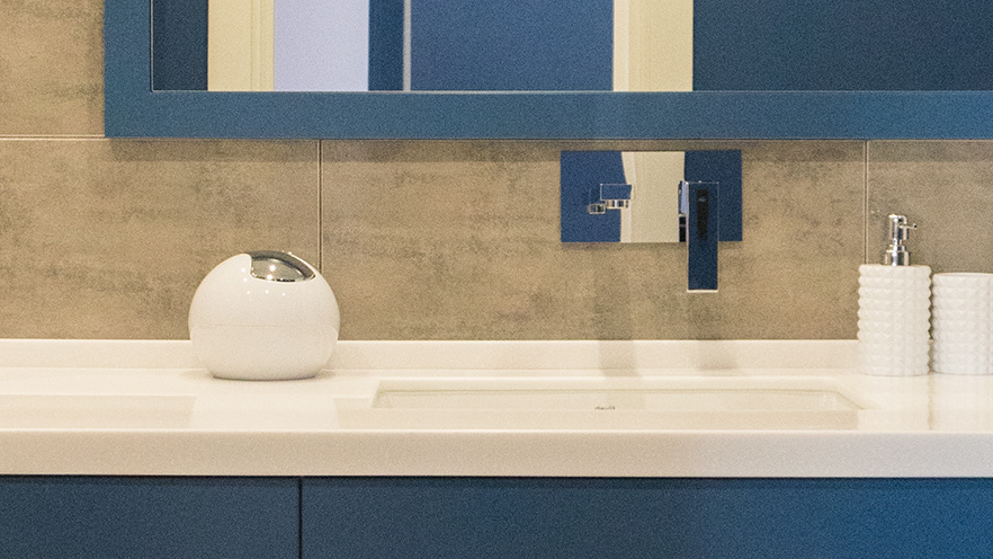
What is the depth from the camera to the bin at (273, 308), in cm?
226.0
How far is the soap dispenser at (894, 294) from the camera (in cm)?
228.0
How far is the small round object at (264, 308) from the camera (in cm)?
226.0
